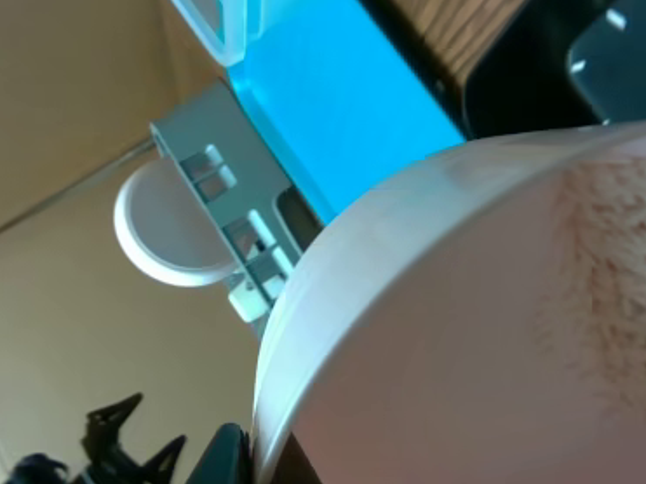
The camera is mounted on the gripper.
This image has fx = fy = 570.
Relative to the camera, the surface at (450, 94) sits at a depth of 30.4 centimetres.
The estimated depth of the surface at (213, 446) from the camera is 8.2 centimetres.
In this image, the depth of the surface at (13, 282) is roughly 84.9 centimetres.
